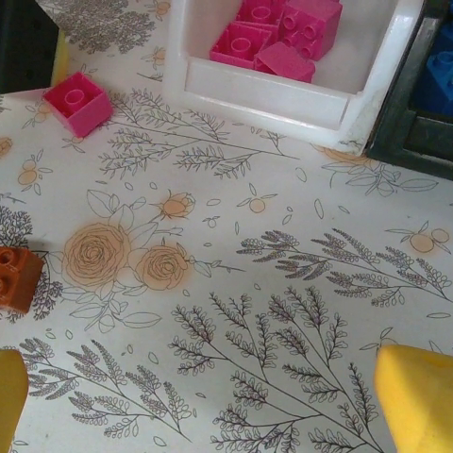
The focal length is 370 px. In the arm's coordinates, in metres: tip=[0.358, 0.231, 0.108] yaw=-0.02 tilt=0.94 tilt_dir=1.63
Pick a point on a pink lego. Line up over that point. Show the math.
Pink lego: at (81, 106)
Going straight down, the gripper lands at: (222, 393)
Offset right in the image ≈ -0.081 m
Offset up in the image ≈ 0.172 m
Image right, in the arm's axes = (cos(yaw), sin(yaw)) = (cos(-0.02), sin(-0.02)) = (1.000, -0.020)
Image up, in the arm's axes = (-sin(yaw), cos(yaw)) = (0.020, 1.000)
Move = offset right × image right + offset up × image up = -0.081 × (1.000, -0.020) + 0.172 × (0.020, 1.000) = (-0.078, 0.174) m
New position = tip + move = (0.358, 0.231) + (-0.078, 0.174) = (0.280, 0.405) m
Distance to move = √((-0.078)² + 0.174²) = 0.191 m
Lined up already (within 0.02 m)? 0.191 ≥ 0.02, so no
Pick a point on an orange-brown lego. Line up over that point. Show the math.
Orange-brown lego: at (1, 277)
Going straight down, the gripper lands at: (222, 393)
Offset right in the image ≈ -0.111 m
Offset up in the image ≈ 0.057 m
Image right, in the arm's axes = (cos(yaw), sin(yaw)) = (cos(-0.02), sin(-0.02)) = (1.000, -0.020)
Image up, in the arm's axes = (-sin(yaw), cos(yaw)) = (0.020, 1.000)
Move = offset right × image right + offset up × image up = -0.111 × (1.000, -0.020) + 0.057 × (0.020, 1.000) = (-0.110, 0.059) m
New position = tip + move = (0.358, 0.231) + (-0.110, 0.059) = (0.248, 0.290) m
Distance to move = √((-0.110)² + 0.059²) = 0.125 m
Lined up already (within 0.02 m)? 0.125 ≥ 0.02, so no
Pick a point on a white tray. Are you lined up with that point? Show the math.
White tray: at (332, 112)
Going straight down, the gripper lands at: (222, 393)
Offset right in the image ≈ 0.067 m
Offset up in the image ≈ 0.128 m
Image right, in the arm's axes = (cos(yaw), sin(yaw)) = (cos(-0.02), sin(-0.02)) = (1.000, -0.020)
Image up, in the arm's axes = (-sin(yaw), cos(yaw)) = (0.020, 1.000)
Move = offset right × image right + offset up × image up = 0.067 × (1.000, -0.020) + 0.128 × (0.020, 1.000) = (0.070, 0.127) m
New position = tip + move = (0.358, 0.231) + (0.070, 0.127) = (0.428, 0.358) m
Distance to move = √(0.070² + 0.127²) = 0.145 m
Lined up (within 0.02 m)? 0.145 ≥ 0.02, so no
